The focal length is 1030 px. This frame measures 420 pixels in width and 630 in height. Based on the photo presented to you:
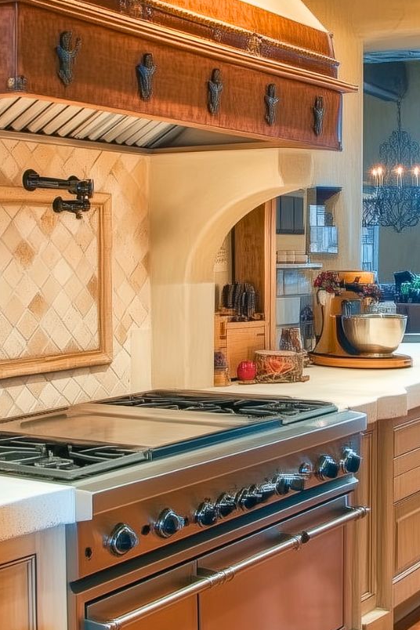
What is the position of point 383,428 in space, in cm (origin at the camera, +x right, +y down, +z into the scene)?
(60, 39, 351)

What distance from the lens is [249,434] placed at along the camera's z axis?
2861 mm

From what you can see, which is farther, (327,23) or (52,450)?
(327,23)

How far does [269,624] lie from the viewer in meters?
2.92

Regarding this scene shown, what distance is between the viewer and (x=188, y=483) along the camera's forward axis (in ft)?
8.29

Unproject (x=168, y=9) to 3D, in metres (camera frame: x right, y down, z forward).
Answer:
(-0.10, -0.74, 2.48)

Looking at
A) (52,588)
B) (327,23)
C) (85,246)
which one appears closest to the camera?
(52,588)

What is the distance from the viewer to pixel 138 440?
271 centimetres

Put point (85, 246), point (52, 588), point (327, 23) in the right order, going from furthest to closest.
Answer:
point (327, 23) > point (85, 246) > point (52, 588)

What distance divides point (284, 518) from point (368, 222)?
964cm

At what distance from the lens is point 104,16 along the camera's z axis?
2.26m

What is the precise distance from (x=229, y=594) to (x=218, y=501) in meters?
0.27

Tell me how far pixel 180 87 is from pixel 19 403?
1105mm

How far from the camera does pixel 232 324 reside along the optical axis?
4.08 meters

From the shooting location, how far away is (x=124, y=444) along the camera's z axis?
2.66 meters

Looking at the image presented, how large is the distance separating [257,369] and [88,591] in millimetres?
1832

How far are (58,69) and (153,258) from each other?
4.89ft

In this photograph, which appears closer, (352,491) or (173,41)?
(173,41)

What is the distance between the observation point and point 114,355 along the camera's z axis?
350 cm

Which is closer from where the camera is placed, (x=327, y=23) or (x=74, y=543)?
(x=74, y=543)

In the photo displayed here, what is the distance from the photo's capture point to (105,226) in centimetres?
341

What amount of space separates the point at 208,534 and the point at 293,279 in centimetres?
197

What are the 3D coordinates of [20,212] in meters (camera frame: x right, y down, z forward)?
(-0.56, -0.30, 3.09)
